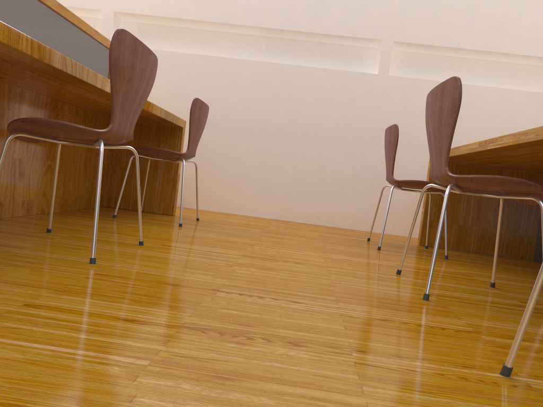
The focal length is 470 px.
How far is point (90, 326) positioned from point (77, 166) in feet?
6.32

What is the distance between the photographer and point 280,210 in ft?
12.1

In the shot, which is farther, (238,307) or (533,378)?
(238,307)

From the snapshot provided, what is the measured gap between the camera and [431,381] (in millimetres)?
790

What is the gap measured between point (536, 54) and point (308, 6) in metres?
1.75

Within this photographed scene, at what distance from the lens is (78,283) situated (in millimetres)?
1124

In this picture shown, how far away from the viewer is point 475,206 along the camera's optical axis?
9.92ft

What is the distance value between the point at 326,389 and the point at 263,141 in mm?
3070

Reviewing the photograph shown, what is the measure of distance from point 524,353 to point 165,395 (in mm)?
788

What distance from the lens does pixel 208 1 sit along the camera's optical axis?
144 inches

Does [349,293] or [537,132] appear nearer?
[349,293]

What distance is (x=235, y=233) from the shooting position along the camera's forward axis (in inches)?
97.5

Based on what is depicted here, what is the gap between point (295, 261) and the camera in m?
1.83

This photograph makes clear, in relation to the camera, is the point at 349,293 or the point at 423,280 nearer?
the point at 349,293

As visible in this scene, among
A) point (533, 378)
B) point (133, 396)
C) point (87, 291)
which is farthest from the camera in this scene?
point (87, 291)

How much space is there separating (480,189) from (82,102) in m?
1.78

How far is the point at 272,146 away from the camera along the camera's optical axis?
3674 mm

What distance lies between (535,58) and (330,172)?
177cm

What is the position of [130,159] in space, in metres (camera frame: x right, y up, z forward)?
(-0.76, 0.24, 2.52)

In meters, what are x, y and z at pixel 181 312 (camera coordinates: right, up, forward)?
(-0.19, -0.23, 1.00)

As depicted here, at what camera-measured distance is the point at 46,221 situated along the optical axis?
2.05 meters

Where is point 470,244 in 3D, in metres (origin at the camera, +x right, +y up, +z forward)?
(1.28, -0.27, 3.04)

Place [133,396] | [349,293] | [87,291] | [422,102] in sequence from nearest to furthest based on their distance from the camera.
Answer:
[133,396] < [87,291] < [349,293] < [422,102]
